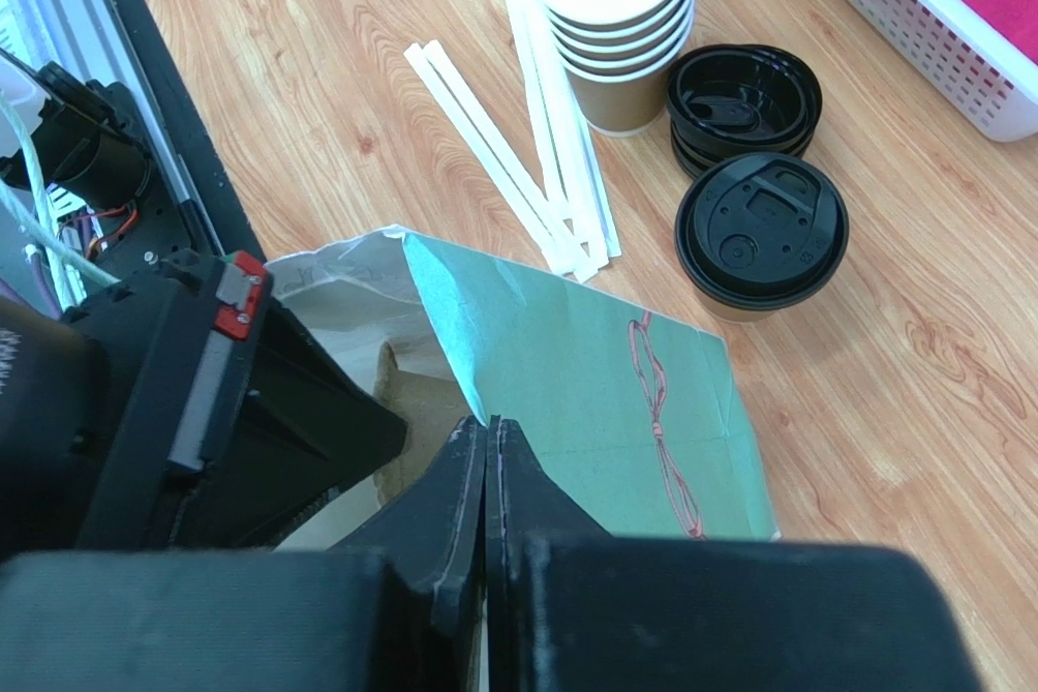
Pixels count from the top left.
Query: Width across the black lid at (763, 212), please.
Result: 8.8cm.
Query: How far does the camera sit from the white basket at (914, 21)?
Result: 39.9cm.
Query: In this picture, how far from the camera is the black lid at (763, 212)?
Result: 35.4cm.
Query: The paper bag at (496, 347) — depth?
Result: 16.3cm.
